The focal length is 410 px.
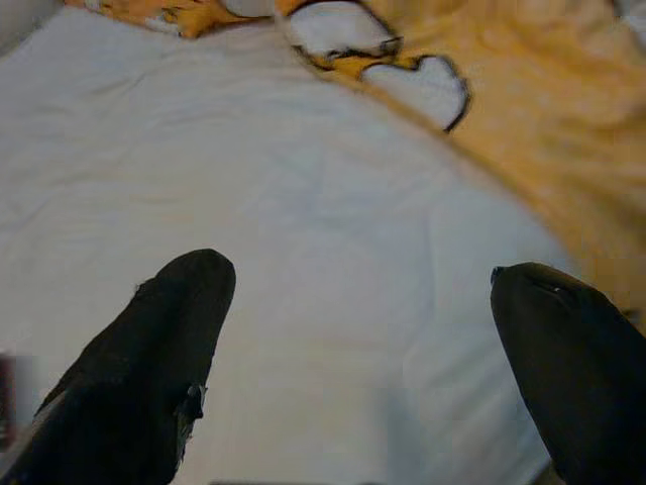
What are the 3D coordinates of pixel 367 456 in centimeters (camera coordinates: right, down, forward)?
(2.6, 13.4, 26.6)

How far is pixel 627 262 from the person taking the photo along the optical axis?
295mm

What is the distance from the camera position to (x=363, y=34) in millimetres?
435

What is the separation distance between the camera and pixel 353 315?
307 millimetres

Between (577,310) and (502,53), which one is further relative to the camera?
(502,53)

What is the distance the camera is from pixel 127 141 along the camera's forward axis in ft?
1.777

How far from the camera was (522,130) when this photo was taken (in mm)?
329

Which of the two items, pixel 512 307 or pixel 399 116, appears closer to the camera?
pixel 512 307

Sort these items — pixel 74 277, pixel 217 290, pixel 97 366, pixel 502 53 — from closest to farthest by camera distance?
pixel 97 366, pixel 217 290, pixel 502 53, pixel 74 277

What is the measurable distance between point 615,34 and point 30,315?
0.596 m

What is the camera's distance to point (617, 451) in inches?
2.48

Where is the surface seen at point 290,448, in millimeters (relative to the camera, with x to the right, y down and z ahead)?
(-25, 133, 275)

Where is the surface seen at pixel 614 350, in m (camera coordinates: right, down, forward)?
(0.047, 0.017, 0.068)

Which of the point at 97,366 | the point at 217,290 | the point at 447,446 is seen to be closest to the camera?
the point at 97,366

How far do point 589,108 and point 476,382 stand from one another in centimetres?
22.8

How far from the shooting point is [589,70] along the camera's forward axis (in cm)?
32.9

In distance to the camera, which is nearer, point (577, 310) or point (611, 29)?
point (577, 310)

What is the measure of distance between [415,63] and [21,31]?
0.997 metres

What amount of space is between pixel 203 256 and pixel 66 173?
569mm

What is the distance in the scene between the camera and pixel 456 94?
375mm

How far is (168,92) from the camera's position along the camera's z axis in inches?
22.61

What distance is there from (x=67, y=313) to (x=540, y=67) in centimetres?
48.8

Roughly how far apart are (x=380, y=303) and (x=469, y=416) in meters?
0.095
